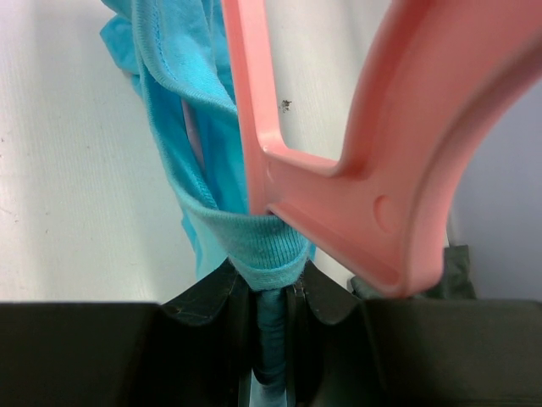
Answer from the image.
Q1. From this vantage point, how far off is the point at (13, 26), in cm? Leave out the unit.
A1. 32.9

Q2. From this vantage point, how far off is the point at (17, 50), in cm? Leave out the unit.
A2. 32.8

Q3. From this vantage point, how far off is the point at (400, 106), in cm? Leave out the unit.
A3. 4.7

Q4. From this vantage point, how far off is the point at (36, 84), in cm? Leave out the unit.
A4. 33.2

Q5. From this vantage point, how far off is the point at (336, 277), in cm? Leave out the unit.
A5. 45.4

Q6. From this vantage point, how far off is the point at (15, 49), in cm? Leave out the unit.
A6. 32.8

